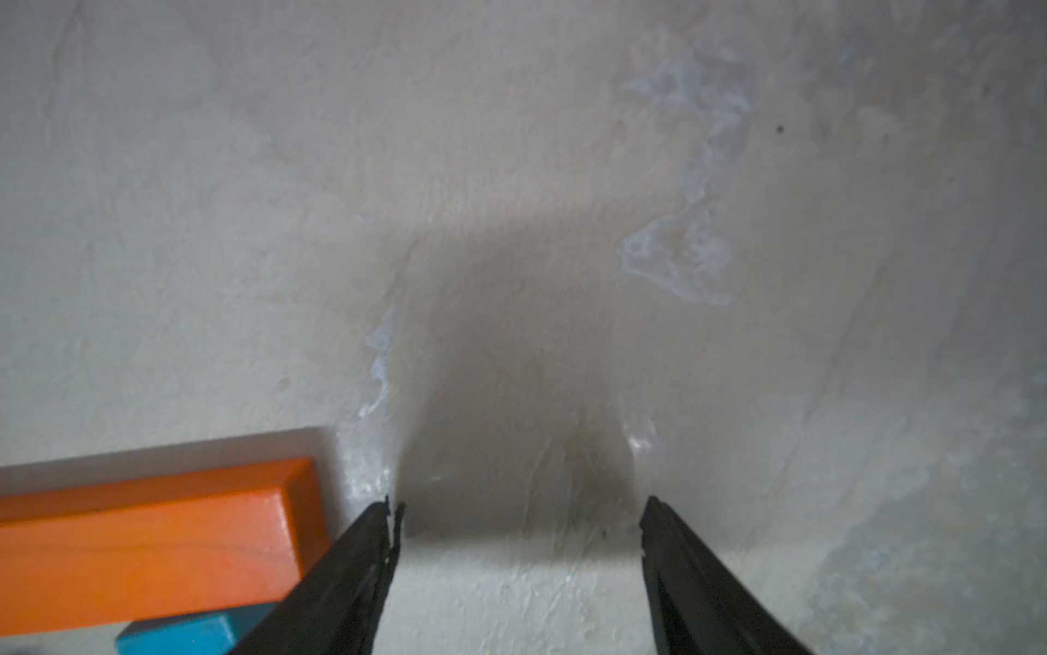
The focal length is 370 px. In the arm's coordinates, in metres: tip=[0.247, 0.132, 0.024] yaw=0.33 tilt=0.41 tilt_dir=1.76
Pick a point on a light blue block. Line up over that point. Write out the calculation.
Light blue block: pixel (205, 633)
Going straight down, the gripper lands at: (517, 512)
Offset right in the image ~ -0.080 m
Offset up in the image ~ -0.022 m
Image right, in the arm's axes = (cos(yaw), sin(yaw)) = (cos(0.33), sin(0.33)) = (0.946, 0.324)
Image up, in the arm's axes = (-sin(yaw), cos(yaw)) = (-0.324, 0.946)
Move = offset right * image right + offset up * image up = -0.080 * (0.946, 0.324) + (-0.022) * (-0.324, 0.946) = (-0.069, -0.047) m
Goal = tip + move = (0.247, 0.132) + (-0.069, -0.047) = (0.178, 0.085) m
Distance to move = sqrt((-0.069)**2 + (-0.047)**2) = 0.083 m
Lined up to begin with (within 0.02 m)? 0.083 >= 0.02, so no
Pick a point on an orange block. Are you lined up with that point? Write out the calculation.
Orange block: pixel (209, 540)
Going straight down, the gripper lands at: (517, 512)
Offset right in the image ~ -0.077 m
Offset up in the image ~ 0.001 m
Image right, in the arm's axes = (cos(yaw), sin(yaw)) = (cos(0.33), sin(0.33)) = (0.946, 0.324)
Image up, in the arm's axes = (-sin(yaw), cos(yaw)) = (-0.324, 0.946)
Move = offset right * image right + offset up * image up = -0.077 * (0.946, 0.324) + 0.001 * (-0.324, 0.946) = (-0.073, -0.024) m
Goal = tip + move = (0.247, 0.132) + (-0.073, -0.024) = (0.174, 0.108) m
Distance to move = sqrt((-0.073)**2 + (-0.024)**2) = 0.077 m
Lined up (within 0.02 m)? 0.077 >= 0.02, so no
